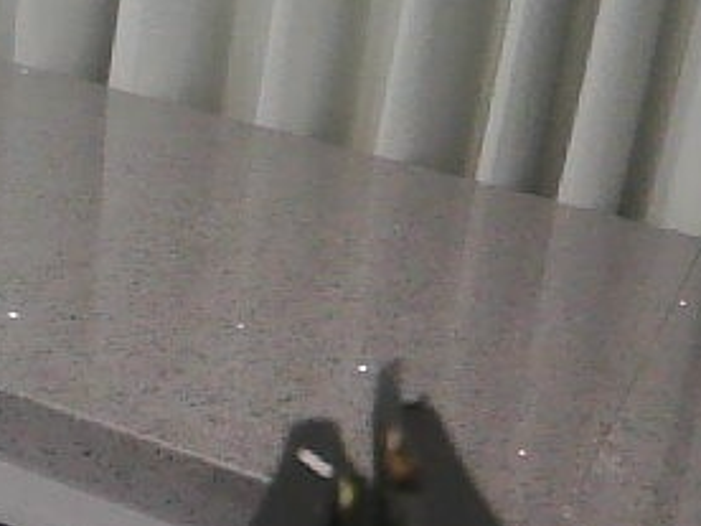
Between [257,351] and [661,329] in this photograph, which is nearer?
[257,351]

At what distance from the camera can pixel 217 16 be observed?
1326 millimetres

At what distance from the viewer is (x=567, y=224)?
110.2 centimetres

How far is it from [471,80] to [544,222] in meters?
0.21

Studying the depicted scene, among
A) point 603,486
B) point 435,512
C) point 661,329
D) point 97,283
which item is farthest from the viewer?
point 661,329

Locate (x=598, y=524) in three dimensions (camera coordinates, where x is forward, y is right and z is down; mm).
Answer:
(628, 121, 128)

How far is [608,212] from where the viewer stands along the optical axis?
47.04 inches

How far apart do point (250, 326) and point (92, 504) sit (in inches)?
6.33

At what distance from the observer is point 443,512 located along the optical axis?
9.5 cm

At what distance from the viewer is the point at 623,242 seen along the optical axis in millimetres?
1078

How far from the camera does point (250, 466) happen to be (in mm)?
632

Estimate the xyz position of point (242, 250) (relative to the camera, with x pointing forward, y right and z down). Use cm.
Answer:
(91.6, -7.9, -0.9)

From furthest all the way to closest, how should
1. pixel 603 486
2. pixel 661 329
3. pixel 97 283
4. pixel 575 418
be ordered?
1. pixel 661 329
2. pixel 97 283
3. pixel 575 418
4. pixel 603 486

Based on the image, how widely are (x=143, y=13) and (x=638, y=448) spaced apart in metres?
0.80

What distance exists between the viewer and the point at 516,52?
3.842 feet

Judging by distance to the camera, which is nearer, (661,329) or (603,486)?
(603,486)

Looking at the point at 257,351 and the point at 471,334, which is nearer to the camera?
the point at 257,351

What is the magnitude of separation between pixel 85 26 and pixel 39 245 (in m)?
0.58

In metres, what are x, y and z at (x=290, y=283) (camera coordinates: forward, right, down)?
(0.871, -0.041, 0.014)

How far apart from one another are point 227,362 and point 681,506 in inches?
10.40

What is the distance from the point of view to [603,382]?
0.79 meters

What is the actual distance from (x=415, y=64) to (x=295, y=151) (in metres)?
0.14

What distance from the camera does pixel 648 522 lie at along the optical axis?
2.093 feet
